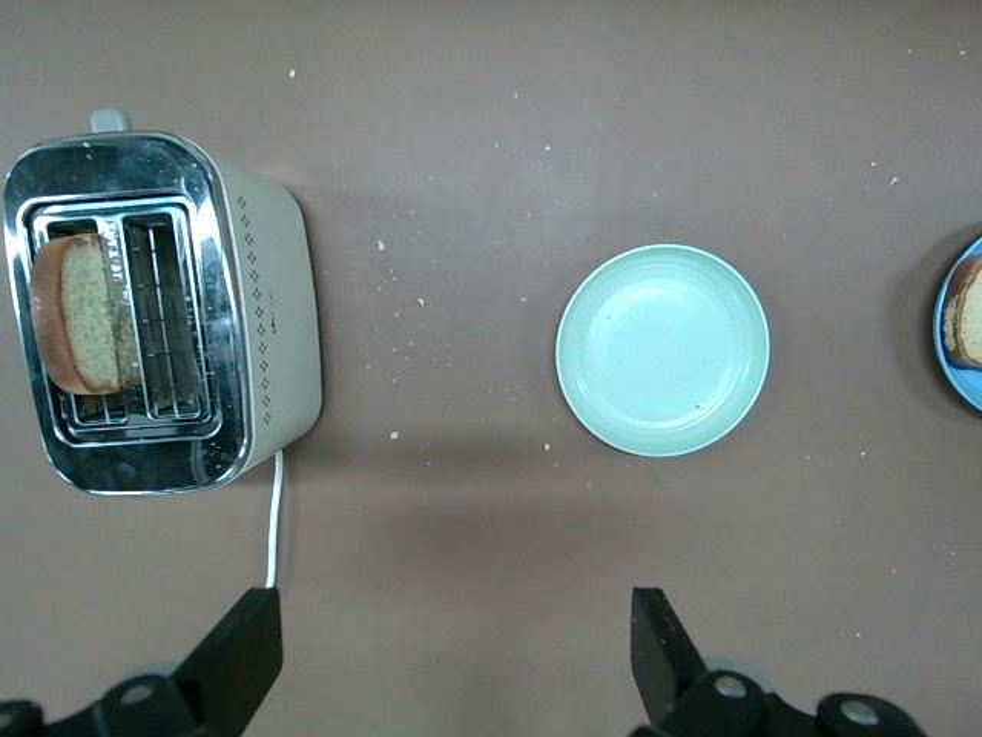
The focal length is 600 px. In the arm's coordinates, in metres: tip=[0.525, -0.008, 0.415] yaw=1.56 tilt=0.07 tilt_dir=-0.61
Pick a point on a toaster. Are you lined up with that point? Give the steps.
Toaster: at (161, 317)
Where the gripper would land: (503, 373)
Gap right in the image ≈ -0.238 m
Gap up in the image ≈ 0.068 m
Image right, in the arm's axes = (cos(yaw), sin(yaw)) = (cos(1.56), sin(1.56)) = (0.011, 1.000)
Image up, in the arm's axes = (-sin(yaw), cos(yaw)) = (-1.000, 0.011)
Move = gap right × image right + gap up × image up = -0.238 × (0.011, 1.000) + 0.068 × (-1.000, 0.011) = (-0.071, -0.237) m
New position = tip + move = (0.525, -0.008) + (-0.071, -0.237) = (0.454, -0.245) m
Distance to move = √((-0.071)² + (-0.237)²) = 0.247 m
Lined up (within 0.02 m)? 0.247 ≥ 0.02, so no
